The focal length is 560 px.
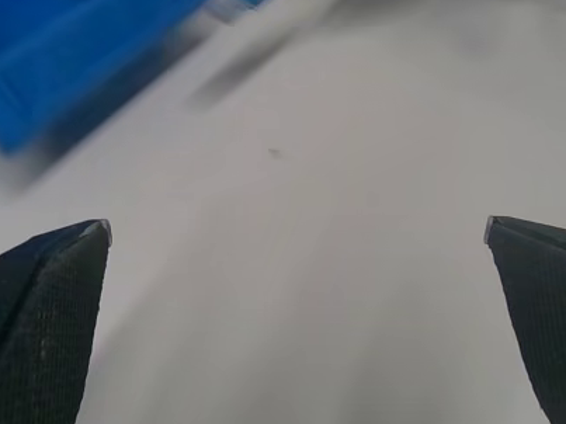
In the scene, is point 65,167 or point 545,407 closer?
point 545,407

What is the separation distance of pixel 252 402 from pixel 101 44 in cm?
14.4

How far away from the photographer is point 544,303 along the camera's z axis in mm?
87

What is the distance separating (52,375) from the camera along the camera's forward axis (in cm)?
7.4

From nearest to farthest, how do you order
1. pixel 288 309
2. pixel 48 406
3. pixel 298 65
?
1. pixel 48 406
2. pixel 288 309
3. pixel 298 65

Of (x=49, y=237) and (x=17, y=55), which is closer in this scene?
(x=49, y=237)

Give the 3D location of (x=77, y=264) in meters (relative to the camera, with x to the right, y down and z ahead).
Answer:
(-0.032, 0.008, 0.085)

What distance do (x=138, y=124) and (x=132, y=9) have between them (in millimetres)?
48

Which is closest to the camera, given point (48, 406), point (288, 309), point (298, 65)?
point (48, 406)

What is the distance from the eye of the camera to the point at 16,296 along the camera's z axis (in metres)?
0.07

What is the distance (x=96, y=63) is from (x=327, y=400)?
14.8 centimetres

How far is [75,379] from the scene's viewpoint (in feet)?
0.27

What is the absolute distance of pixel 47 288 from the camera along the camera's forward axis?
0.07 metres

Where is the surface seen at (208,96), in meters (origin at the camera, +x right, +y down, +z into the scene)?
(-0.031, -0.048, 0.229)

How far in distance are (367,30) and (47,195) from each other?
0.16 metres

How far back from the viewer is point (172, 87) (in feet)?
0.76

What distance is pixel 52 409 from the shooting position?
2.87 inches

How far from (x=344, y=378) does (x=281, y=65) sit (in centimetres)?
14.0

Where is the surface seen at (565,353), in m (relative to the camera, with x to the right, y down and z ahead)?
(0.040, 0.020, 0.081)

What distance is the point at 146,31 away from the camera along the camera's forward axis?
0.732 ft

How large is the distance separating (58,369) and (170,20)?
0.19 m

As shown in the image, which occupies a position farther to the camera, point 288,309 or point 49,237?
point 288,309

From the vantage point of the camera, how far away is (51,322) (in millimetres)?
73
